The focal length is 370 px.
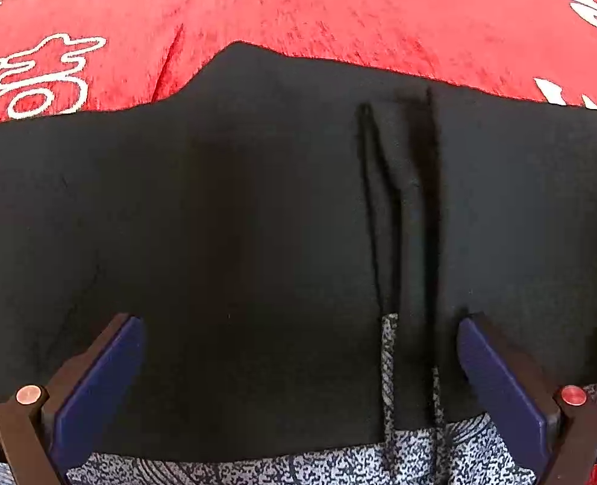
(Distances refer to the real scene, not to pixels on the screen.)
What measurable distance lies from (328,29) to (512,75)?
0.12m

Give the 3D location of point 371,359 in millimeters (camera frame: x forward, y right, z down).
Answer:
(118, 24, 39)

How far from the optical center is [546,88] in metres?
0.19

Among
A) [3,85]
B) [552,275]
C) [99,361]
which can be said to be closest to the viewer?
[99,361]

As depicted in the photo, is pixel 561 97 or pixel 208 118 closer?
pixel 208 118

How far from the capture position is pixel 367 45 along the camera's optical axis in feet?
0.65

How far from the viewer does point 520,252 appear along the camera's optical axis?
11.4 cm

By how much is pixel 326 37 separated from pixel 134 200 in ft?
0.50

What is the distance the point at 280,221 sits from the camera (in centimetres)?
13.4

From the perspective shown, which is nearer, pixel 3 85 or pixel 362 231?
pixel 362 231

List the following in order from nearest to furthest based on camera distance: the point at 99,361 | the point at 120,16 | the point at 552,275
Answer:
the point at 99,361
the point at 552,275
the point at 120,16

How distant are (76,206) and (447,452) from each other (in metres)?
0.17

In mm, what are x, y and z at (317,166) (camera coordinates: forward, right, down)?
(139, 7, -29)

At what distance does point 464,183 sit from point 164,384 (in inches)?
4.83

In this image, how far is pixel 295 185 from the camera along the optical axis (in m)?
0.14

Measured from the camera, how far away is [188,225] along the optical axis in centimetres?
13.7

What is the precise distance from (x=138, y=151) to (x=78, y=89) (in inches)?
4.20

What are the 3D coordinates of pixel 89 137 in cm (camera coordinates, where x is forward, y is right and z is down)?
(15.1, -9.9, -4.8)

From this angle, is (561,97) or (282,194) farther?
(561,97)

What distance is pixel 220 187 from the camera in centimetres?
14.1

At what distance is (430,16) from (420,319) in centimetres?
21.7

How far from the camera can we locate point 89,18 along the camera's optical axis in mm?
227

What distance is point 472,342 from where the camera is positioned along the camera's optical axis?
0.10m
